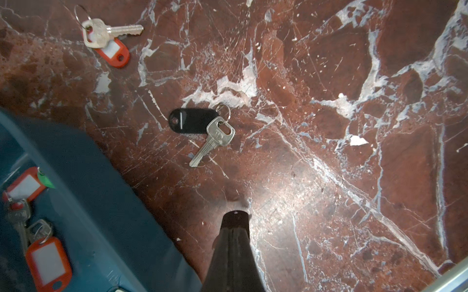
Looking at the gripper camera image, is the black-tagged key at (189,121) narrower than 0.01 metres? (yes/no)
no

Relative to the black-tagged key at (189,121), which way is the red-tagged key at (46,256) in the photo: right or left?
left

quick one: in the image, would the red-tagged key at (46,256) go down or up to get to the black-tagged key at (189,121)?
up

